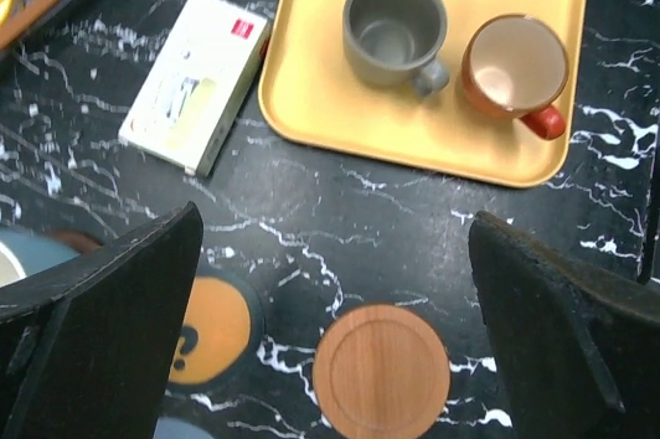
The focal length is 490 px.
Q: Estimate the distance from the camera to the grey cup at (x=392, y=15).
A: 34.4 cm.
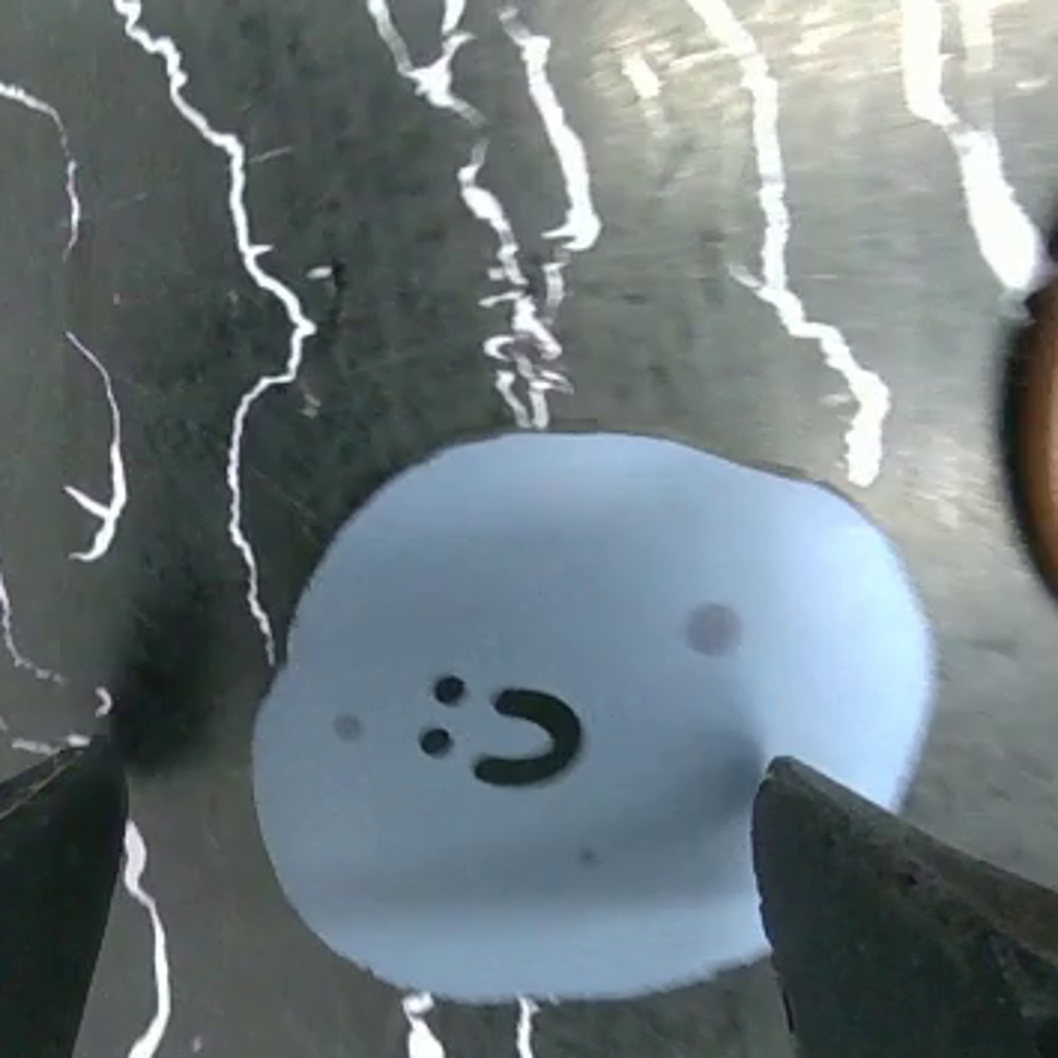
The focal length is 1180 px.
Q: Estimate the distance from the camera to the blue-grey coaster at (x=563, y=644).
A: 14.8 cm.
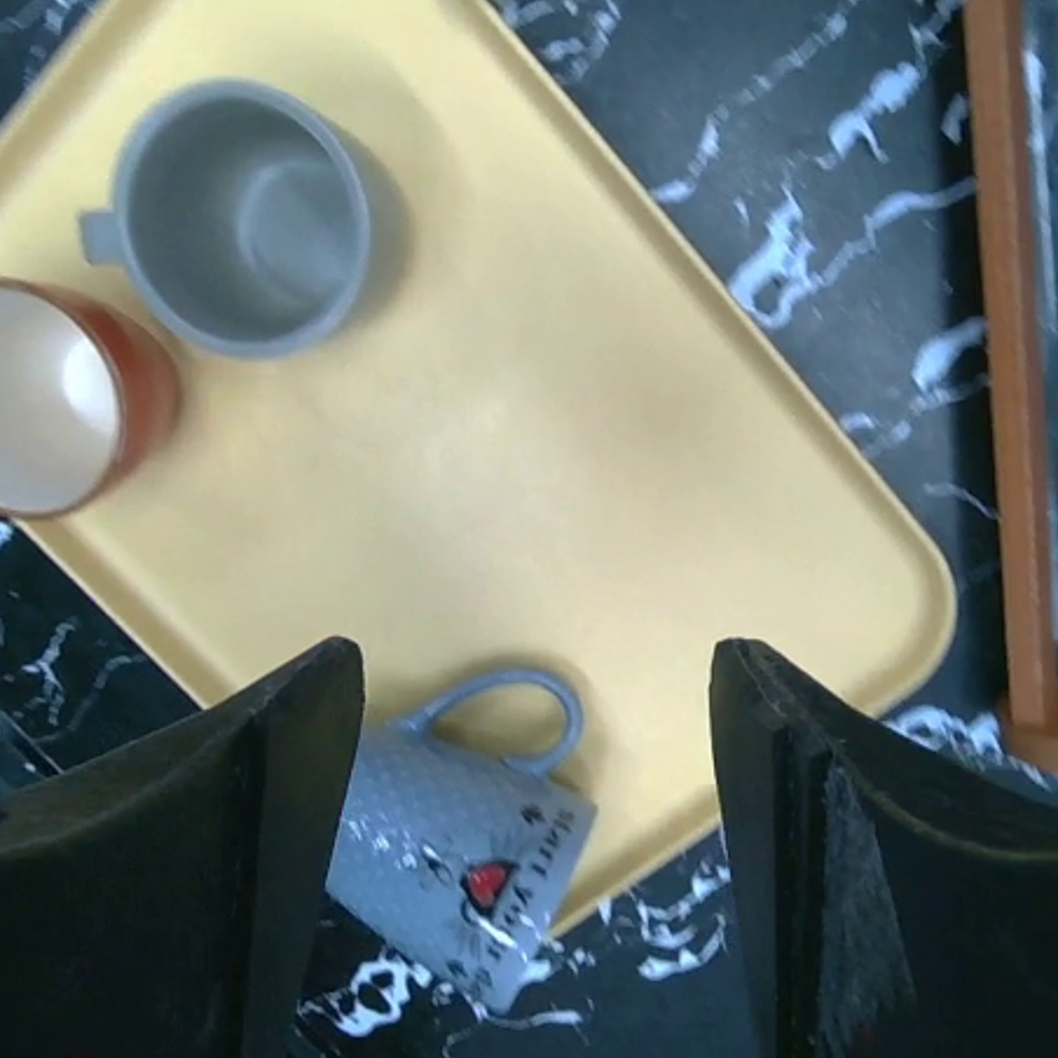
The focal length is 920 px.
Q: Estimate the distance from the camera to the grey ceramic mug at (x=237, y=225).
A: 26.7 cm.
